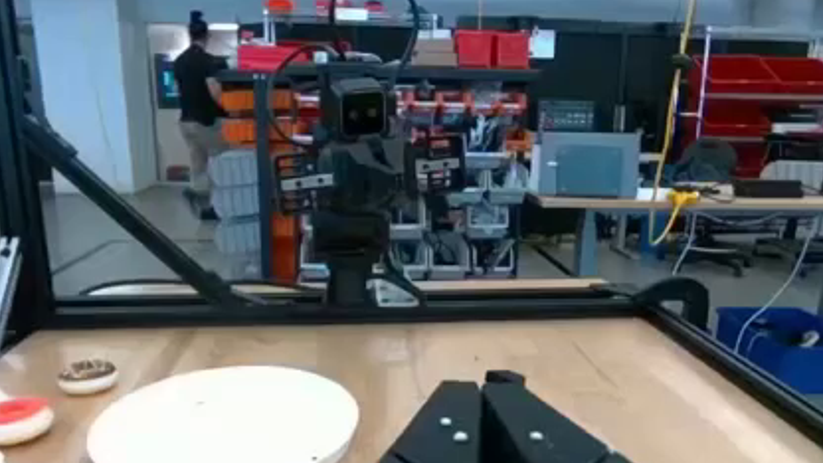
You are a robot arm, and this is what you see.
The separation between the fingertips and the white plate seen at 224,438 measures 415 mm.
